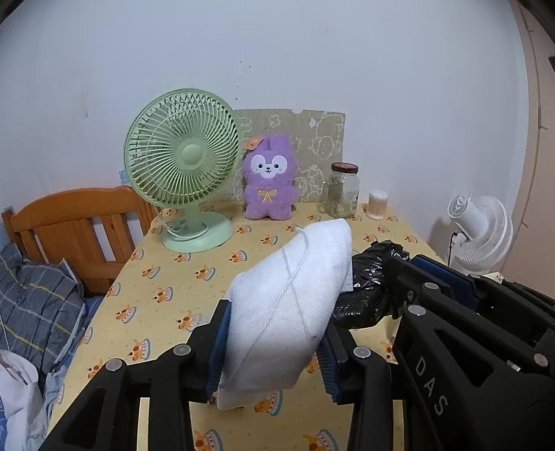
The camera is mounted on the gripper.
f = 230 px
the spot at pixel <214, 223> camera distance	549 mm.
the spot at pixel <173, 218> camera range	552 mm.
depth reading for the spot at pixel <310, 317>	85 mm.
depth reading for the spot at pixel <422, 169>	690 mm.
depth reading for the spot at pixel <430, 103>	582 mm.
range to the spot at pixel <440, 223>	798 mm.
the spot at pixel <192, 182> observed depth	380 mm.
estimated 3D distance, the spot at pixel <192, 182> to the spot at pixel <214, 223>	182 mm.
